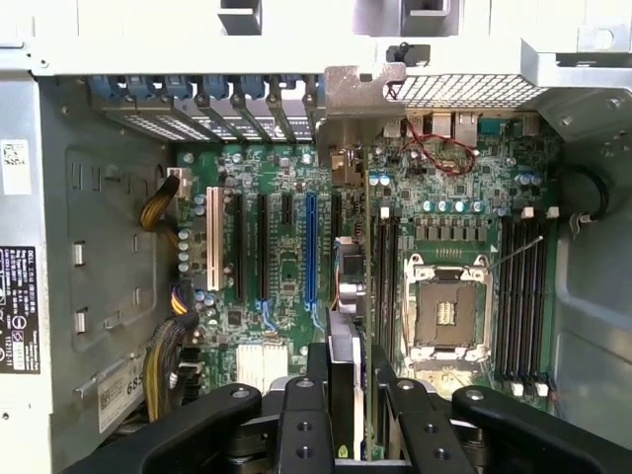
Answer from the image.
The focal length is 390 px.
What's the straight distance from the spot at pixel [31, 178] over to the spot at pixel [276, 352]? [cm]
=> 22.2 cm
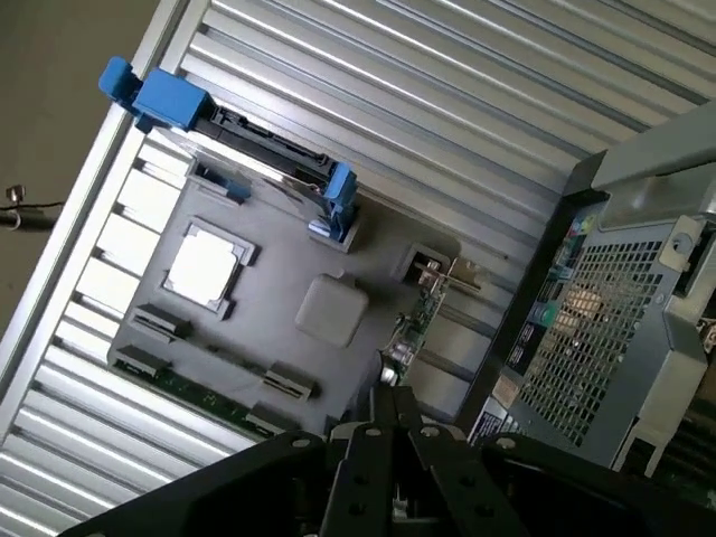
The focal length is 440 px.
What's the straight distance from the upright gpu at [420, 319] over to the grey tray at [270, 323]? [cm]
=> 12.6 cm
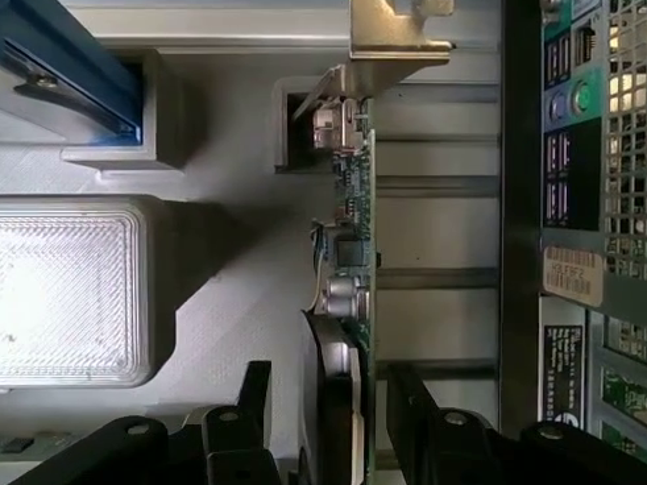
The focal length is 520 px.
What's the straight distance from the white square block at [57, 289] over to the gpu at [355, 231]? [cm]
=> 9.1 cm
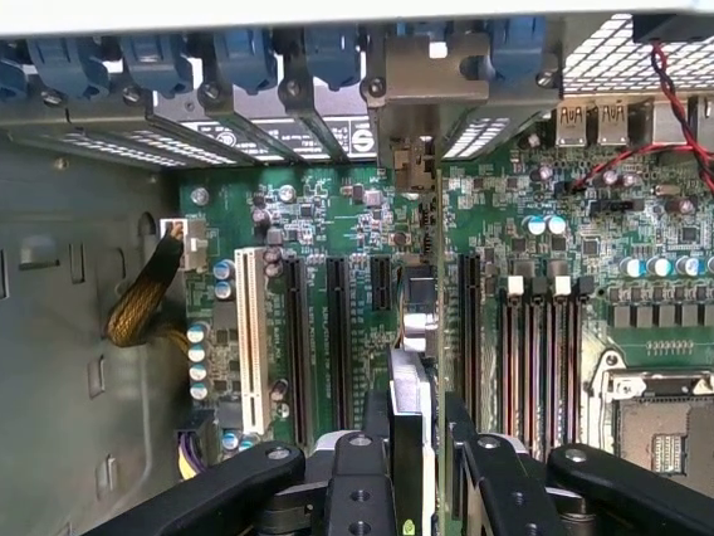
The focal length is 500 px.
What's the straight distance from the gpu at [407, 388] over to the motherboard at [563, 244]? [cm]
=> 12.9 cm
